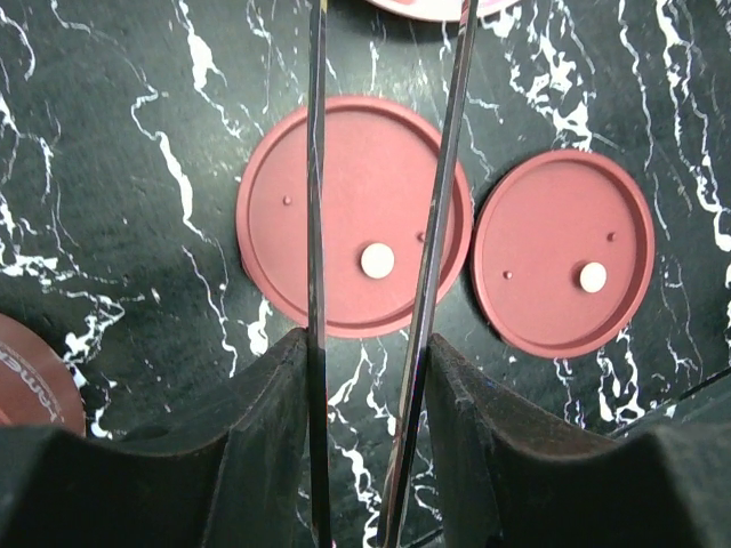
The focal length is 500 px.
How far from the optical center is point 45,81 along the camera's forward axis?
257 millimetres

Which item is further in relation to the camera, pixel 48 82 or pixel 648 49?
pixel 648 49

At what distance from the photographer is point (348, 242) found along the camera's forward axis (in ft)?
1.005

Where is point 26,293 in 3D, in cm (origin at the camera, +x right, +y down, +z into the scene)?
(-18.2, 1.1, 26.6)

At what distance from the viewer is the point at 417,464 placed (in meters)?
0.345

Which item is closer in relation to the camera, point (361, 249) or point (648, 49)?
point (361, 249)

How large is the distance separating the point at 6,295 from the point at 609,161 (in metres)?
0.379

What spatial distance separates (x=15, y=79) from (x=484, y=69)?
267mm

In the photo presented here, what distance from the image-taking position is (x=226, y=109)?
28.2 cm

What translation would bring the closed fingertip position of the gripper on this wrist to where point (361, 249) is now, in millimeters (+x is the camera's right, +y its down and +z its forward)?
(-2, -34, 160)

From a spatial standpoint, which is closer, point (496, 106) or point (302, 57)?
point (302, 57)

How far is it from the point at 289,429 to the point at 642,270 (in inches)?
13.30

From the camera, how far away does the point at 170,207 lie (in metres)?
0.280

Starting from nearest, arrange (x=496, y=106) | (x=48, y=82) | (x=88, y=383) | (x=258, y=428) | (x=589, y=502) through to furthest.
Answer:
(x=589, y=502) < (x=258, y=428) < (x=48, y=82) < (x=88, y=383) < (x=496, y=106)

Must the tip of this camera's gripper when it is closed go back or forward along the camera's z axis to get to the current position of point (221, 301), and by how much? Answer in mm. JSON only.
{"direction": "forward", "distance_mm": 145}

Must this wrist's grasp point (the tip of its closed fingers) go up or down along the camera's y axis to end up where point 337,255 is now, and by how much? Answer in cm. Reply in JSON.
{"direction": "up", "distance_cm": 3.1}

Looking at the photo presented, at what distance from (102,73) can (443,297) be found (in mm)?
238

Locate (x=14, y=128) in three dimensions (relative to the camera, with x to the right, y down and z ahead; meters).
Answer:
(-0.181, -0.075, 0.256)

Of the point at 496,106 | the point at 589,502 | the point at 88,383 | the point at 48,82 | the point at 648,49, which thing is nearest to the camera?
the point at 589,502

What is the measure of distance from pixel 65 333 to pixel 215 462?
10.35 inches

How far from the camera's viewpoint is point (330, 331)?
0.981 ft

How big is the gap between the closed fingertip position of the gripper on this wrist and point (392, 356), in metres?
0.183

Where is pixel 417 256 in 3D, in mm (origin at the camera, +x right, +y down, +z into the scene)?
(34, -11, 318)

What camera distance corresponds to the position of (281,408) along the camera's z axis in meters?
0.097

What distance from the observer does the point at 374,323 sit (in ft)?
1.018

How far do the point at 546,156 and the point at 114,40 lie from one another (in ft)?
0.870

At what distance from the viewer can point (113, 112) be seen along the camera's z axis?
0.875 feet
